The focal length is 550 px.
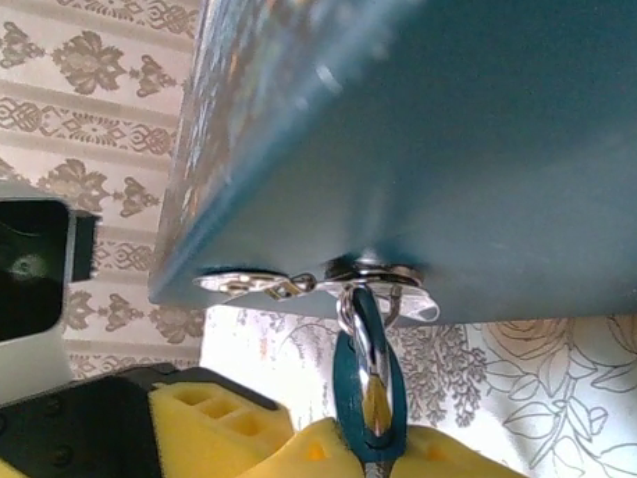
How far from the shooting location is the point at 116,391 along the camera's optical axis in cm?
17.8

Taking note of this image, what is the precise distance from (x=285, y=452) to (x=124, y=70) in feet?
2.09

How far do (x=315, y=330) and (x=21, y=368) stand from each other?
131mm

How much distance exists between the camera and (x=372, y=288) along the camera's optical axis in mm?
91

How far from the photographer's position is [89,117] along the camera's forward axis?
63.7cm

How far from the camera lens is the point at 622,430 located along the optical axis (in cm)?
9.7

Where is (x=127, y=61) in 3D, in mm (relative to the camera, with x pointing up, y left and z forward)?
(201, 216, 640)

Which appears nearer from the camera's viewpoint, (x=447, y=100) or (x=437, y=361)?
(x=447, y=100)

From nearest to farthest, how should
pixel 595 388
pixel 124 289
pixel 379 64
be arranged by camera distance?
pixel 379 64 → pixel 595 388 → pixel 124 289

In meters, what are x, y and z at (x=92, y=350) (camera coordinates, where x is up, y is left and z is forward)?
(-0.135, 0.272, 0.677)

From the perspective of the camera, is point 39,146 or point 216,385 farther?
point 39,146

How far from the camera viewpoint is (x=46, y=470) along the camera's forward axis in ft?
0.53

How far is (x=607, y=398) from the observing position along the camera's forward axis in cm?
10.1

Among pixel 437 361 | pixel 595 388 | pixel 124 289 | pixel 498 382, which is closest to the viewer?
pixel 595 388

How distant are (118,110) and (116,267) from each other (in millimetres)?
183

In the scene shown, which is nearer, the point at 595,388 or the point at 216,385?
the point at 595,388

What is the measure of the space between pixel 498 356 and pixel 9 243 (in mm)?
135

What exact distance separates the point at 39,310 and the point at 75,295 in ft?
1.77

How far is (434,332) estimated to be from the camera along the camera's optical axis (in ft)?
0.54

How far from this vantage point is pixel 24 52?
0.61m

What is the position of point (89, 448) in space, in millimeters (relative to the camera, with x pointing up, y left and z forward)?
(-65, 70, 172)

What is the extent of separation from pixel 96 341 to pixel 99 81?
304 millimetres

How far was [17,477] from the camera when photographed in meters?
0.12
